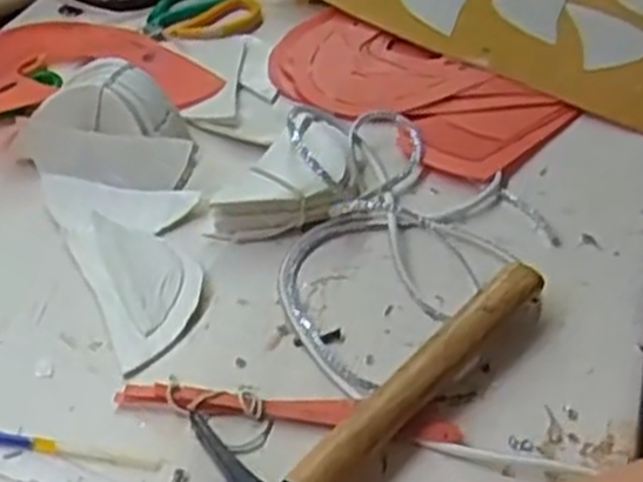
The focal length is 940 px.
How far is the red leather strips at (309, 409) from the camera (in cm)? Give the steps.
Endpoints: (117, 390), (459, 428)
Real span ≈ 19.1 cm
Span in the image = √((459 - 117)² + (428 - 390)²) = 344 px
Distance = focal length · real span / span in the image = 940 · 19.1 / 344 = 52.2 cm
